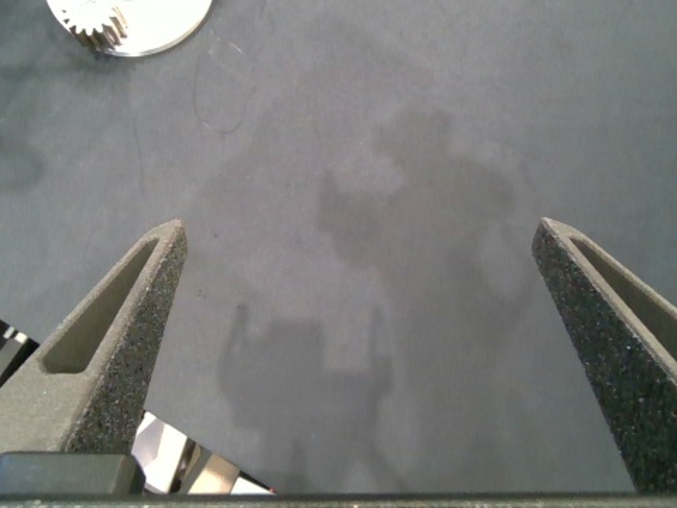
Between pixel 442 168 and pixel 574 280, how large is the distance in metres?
0.28

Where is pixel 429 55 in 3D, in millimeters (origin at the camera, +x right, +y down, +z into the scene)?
(76, -167, 388)

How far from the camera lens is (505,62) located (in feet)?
1.29

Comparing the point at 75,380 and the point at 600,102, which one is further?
the point at 600,102

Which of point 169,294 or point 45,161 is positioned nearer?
point 169,294

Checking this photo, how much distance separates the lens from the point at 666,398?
77 millimetres

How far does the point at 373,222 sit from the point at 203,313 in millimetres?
151

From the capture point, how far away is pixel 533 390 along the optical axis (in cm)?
36.6

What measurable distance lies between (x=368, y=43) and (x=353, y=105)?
0.06 m

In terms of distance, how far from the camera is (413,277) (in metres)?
0.37

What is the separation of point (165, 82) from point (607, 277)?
14.11 inches

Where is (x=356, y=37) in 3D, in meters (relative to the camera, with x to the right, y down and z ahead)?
(0.014, -0.181, 0.384)

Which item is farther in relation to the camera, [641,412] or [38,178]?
[38,178]

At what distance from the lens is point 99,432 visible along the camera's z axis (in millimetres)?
73

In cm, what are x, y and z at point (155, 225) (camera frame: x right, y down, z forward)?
(-14.3, -2.2, 35.0)

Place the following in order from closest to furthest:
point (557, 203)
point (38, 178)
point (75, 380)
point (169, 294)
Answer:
point (75, 380), point (169, 294), point (38, 178), point (557, 203)

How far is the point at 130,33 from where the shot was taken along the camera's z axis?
1.175 ft

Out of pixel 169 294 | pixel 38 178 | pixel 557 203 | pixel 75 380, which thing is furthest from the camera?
pixel 557 203

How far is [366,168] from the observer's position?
0.37 m

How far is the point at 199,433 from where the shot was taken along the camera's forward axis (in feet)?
1.11

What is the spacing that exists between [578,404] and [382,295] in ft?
0.58

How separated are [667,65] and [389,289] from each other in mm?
315

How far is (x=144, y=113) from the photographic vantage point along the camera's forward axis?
0.36m
